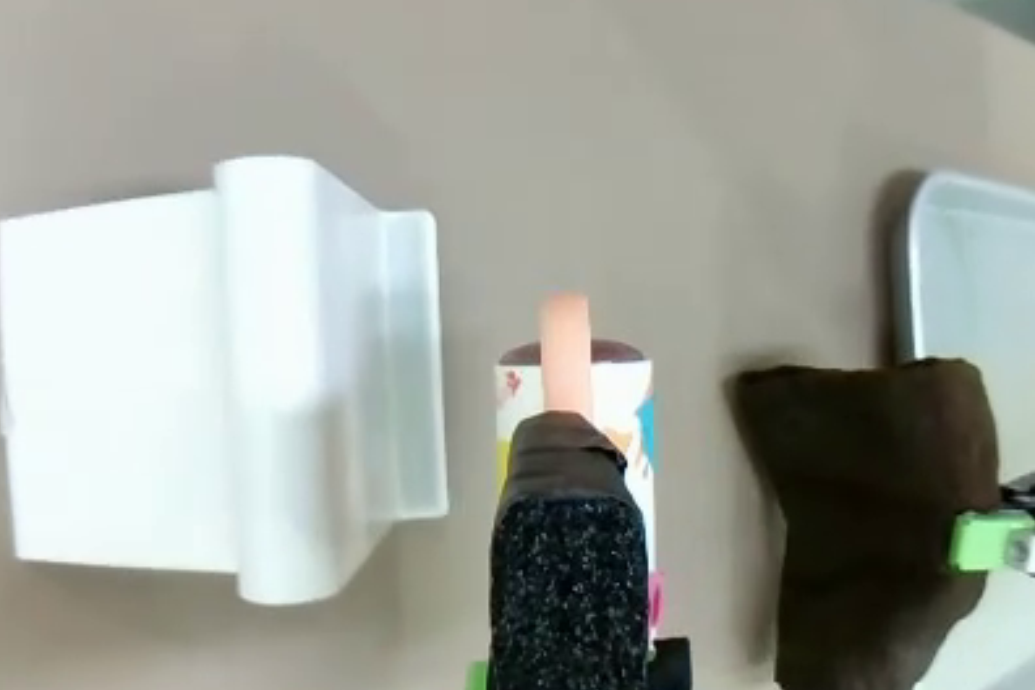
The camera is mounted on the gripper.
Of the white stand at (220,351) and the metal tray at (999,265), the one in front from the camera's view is the white stand.
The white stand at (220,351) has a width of 10.4 centimetres.
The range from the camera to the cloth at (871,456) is 38.2 centimetres.
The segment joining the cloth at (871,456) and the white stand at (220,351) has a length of 27.4 centimetres.
